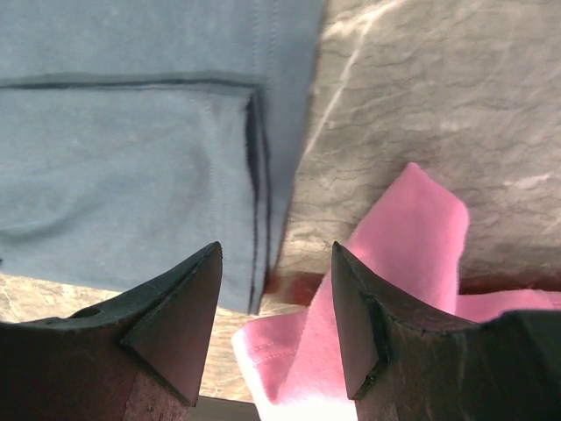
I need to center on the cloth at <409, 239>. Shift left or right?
Pretty sure it's right.
